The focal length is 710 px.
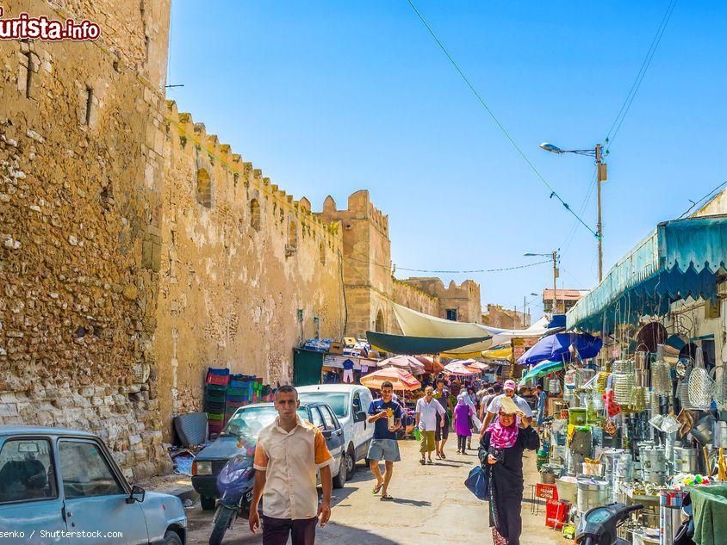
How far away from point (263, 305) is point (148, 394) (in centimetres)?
869

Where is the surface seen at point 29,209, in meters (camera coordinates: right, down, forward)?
(-4.02, -0.76, 8.52)

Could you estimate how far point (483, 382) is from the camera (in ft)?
92.0

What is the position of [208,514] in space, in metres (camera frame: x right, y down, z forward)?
(-1.91, 2.98, 8.74)

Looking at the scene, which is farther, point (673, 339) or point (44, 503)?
point (673, 339)

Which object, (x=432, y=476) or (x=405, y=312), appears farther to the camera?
(x=405, y=312)

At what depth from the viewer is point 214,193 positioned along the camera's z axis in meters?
16.5

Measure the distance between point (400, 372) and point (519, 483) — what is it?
46.7ft

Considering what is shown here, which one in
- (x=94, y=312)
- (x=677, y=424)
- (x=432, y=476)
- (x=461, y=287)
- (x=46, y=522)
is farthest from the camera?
(x=461, y=287)

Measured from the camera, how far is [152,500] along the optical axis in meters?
5.04

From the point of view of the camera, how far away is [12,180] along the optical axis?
27.0 feet

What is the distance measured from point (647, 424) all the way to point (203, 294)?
10116mm

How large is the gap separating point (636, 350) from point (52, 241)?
24.7 feet

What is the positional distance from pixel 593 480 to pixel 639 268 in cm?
231

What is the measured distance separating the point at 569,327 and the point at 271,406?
211 inches

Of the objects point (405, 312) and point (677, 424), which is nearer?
point (677, 424)

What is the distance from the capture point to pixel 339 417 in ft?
38.5

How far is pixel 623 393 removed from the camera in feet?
25.6

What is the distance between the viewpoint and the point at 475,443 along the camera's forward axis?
18.6m

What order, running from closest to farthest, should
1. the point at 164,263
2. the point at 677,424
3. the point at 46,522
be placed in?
the point at 46,522, the point at 677,424, the point at 164,263

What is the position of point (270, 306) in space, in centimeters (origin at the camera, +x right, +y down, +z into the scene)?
(-266, 96, 2022)

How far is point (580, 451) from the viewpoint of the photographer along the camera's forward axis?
29.2ft

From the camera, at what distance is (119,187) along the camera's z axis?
34.5ft
